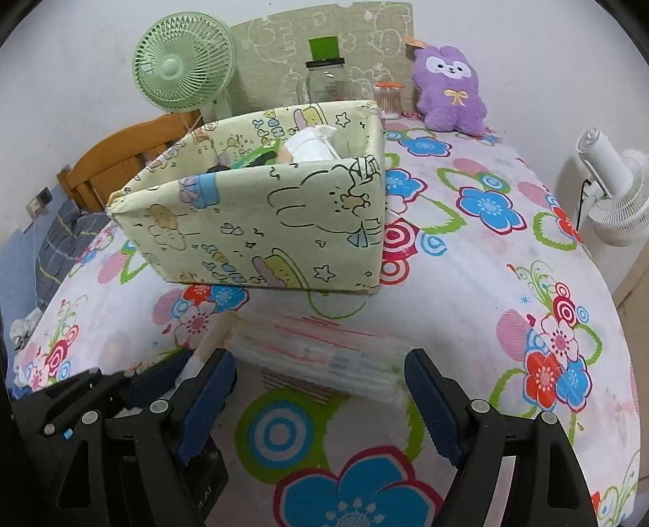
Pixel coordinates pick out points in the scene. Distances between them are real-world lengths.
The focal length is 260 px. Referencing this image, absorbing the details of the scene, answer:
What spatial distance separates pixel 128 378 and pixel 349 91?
530 mm

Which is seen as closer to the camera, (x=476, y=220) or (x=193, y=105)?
(x=476, y=220)

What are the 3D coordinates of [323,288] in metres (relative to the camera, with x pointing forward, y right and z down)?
(0.182, -0.001, 0.018)

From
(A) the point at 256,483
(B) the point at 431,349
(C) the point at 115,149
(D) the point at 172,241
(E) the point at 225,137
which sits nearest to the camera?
(A) the point at 256,483

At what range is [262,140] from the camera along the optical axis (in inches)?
9.96

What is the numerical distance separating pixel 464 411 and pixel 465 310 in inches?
4.36

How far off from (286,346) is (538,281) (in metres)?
0.21

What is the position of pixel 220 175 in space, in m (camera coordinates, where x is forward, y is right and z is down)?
(0.126, -0.054, -0.047)

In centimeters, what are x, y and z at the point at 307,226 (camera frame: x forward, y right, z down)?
(14.4, -0.9, -2.0)

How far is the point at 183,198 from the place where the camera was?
0.448 feet

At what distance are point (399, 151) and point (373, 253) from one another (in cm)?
26.6

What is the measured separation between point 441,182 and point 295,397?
272 millimetres

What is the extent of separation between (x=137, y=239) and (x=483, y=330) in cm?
26.2

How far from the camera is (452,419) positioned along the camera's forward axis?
0.06 meters

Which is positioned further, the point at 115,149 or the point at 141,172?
the point at 115,149

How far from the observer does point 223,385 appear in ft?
0.30

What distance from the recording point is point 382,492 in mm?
93

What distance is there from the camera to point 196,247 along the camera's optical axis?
0.562 feet

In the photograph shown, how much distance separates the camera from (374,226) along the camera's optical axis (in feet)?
0.45

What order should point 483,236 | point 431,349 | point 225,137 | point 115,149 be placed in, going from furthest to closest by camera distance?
point 115,149
point 225,137
point 483,236
point 431,349

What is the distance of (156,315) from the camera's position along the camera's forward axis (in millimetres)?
197

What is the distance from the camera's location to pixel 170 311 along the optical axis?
19.7 cm

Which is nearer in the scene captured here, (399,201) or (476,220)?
(476,220)
